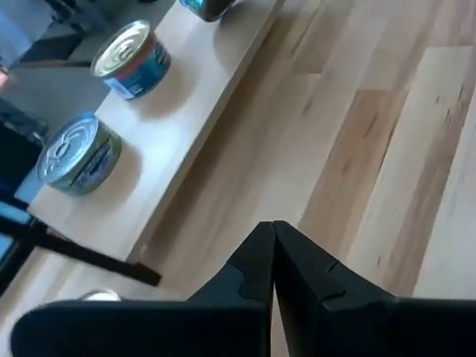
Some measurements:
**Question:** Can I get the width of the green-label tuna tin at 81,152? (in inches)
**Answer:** 3.1in.

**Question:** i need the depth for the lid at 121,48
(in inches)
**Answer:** 14.4in.

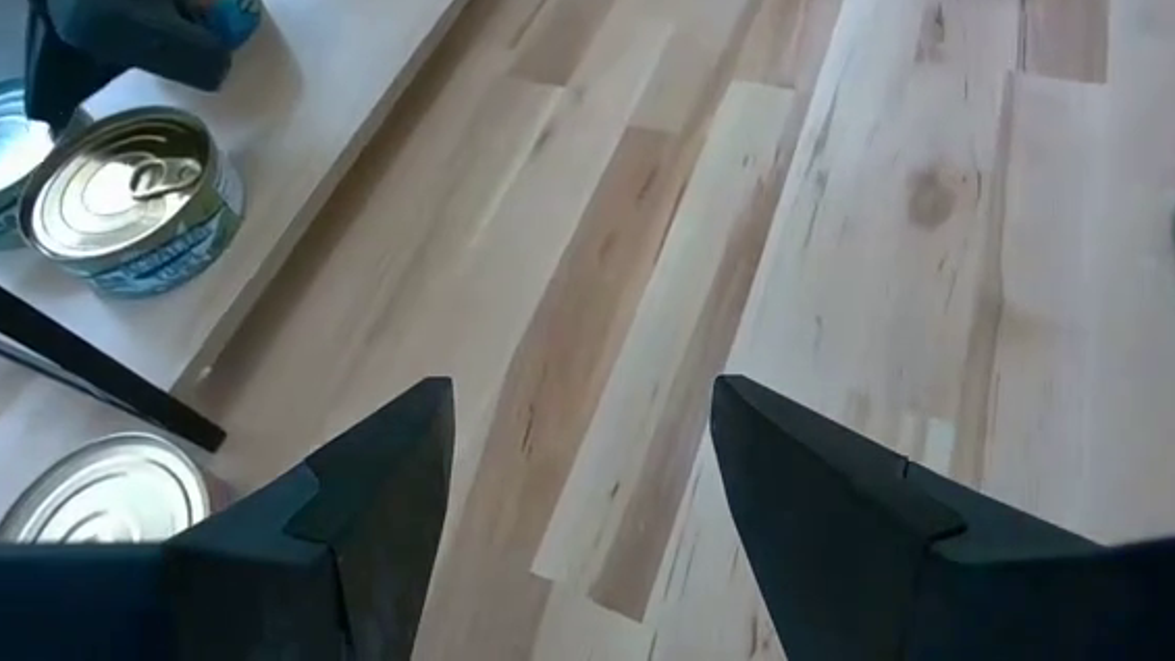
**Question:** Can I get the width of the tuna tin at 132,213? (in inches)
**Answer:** 3.0in.

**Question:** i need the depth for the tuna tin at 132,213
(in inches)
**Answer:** 10.8in.

